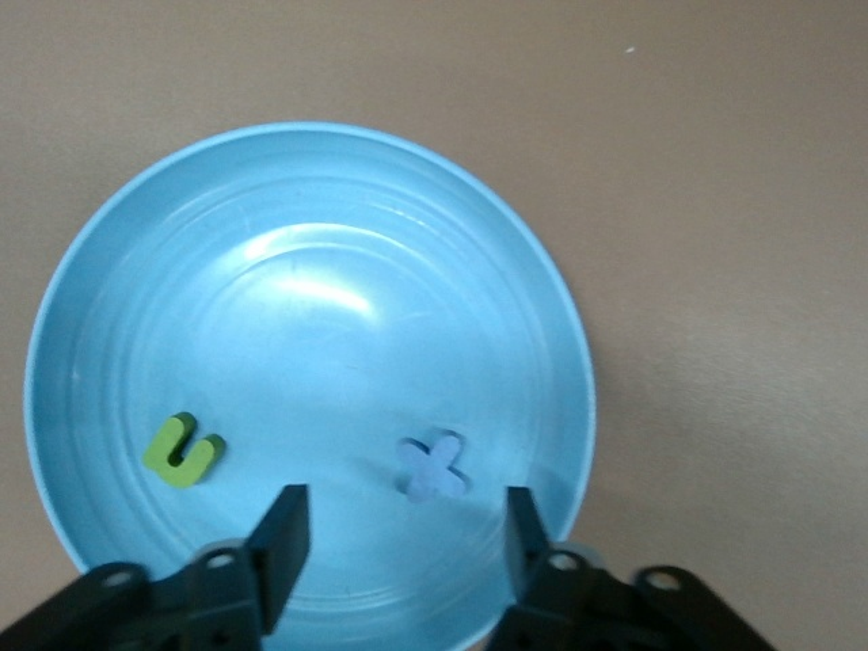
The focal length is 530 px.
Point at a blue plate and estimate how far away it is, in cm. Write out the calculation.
Location: (122, 270)
Edges: (25, 387), (593, 387)
Apparent size = 593 - 25 = 568 px
Physical size: about 19.8 cm
Distance from the camera = focal length * physical size / apparent size = 530 * 19.8 / 568 = 18.5 cm
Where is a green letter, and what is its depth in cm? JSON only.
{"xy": [174, 467], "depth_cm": 20.0}
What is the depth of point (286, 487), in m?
0.155
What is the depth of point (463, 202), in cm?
18.1
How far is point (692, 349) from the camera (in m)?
0.201
